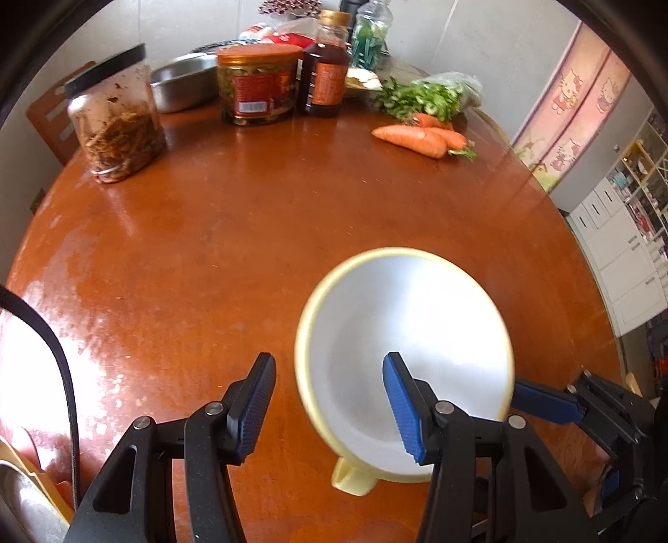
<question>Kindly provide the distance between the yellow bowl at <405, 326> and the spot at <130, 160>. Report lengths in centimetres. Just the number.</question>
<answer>29.4</answer>
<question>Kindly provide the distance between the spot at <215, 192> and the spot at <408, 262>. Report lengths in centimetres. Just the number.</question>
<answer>16.6</answer>
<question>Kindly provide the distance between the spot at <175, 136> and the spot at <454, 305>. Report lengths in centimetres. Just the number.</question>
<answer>33.5</answer>
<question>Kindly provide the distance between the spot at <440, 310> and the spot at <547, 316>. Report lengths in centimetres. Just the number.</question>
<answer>17.2</answer>
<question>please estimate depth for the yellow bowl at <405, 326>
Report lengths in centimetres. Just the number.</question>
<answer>14.3</answer>
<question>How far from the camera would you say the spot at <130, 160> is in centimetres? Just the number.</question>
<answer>17.5</answer>
